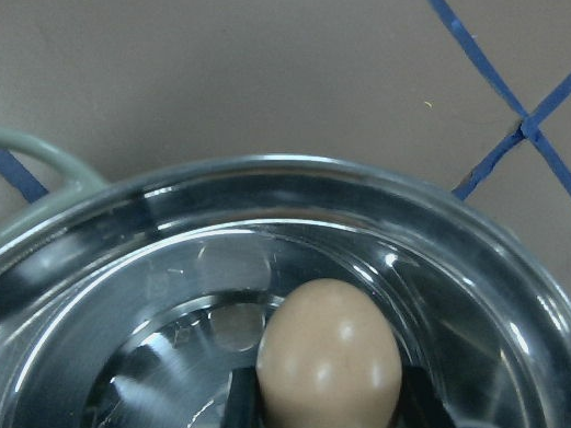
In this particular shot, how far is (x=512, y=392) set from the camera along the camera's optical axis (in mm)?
191

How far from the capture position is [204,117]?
261mm

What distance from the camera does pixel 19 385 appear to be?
179 millimetres

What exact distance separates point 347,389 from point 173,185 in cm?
7.4

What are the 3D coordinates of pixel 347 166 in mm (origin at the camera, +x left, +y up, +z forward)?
(-19, 14, 155)

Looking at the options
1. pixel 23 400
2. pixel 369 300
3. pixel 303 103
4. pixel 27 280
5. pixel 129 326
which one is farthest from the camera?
pixel 303 103

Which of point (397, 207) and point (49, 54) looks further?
point (49, 54)

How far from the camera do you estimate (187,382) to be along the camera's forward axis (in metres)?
0.225

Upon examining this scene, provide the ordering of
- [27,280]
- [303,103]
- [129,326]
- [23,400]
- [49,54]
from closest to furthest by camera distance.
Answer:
[27,280], [23,400], [129,326], [49,54], [303,103]

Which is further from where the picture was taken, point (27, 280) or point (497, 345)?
point (497, 345)

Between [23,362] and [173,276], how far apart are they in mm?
61

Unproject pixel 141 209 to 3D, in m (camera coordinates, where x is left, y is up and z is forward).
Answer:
(0.040, 0.001, 0.141)

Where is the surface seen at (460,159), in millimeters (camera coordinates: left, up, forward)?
(-104, 33, 300)

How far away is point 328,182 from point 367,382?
0.060 m

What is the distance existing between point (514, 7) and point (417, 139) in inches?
4.19

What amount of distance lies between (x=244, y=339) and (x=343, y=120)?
131mm

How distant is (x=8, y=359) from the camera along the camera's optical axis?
0.542ft

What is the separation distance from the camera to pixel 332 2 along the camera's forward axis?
0.278 m

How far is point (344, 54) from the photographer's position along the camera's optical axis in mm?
281

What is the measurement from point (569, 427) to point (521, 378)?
0.022 meters

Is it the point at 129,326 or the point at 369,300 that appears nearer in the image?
the point at 369,300

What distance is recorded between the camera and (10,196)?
23.9cm

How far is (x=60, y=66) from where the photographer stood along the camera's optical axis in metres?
0.243
